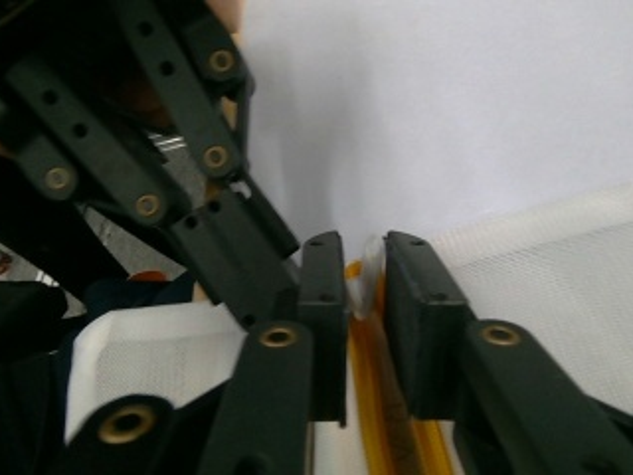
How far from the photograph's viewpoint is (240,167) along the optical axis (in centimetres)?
10.2

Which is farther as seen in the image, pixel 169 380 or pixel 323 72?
pixel 323 72

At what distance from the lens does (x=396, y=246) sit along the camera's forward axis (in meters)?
0.087

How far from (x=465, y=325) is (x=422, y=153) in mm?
93

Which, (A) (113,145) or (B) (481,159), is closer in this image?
(A) (113,145)

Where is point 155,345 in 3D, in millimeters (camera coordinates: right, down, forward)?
(-45, 30, 121)

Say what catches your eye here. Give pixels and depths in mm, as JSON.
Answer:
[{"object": "orange zipper", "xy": [382, 416], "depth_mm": 91}]

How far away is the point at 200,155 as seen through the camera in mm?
100

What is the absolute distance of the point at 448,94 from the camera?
0.520ft

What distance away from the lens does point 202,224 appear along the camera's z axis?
0.099 m

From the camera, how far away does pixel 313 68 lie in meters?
0.185

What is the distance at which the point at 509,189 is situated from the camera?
13.1 cm

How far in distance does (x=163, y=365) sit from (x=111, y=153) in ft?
0.189

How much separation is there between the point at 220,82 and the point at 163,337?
0.234 feet

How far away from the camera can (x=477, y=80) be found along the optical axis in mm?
158

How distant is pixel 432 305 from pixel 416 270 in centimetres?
1.3

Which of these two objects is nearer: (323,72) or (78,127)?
(78,127)

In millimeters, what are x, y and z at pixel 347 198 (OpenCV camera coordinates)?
(10, -13, 145)
